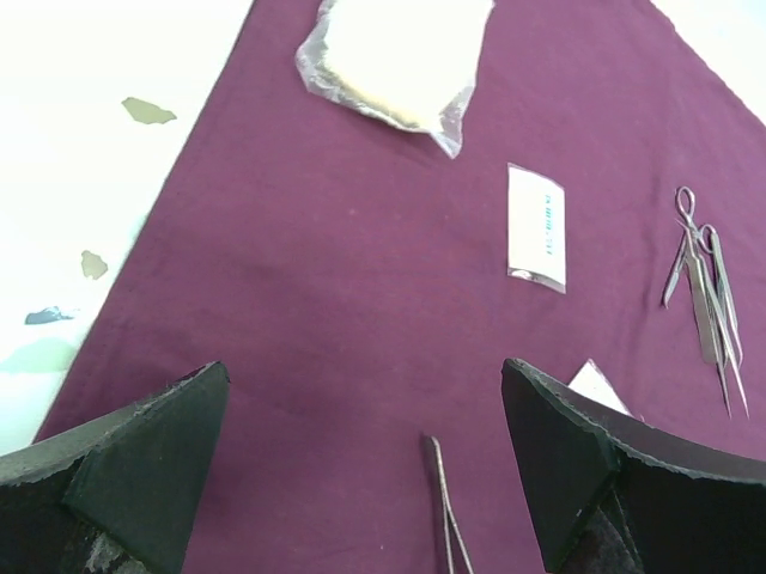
Input: From the spot where the gripper fingertips meet, where is the labelled packet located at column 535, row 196? I want three numbers in cm, along the camera axes x forward, y right, z down.
Output: 13.9, 9.8, -8.3
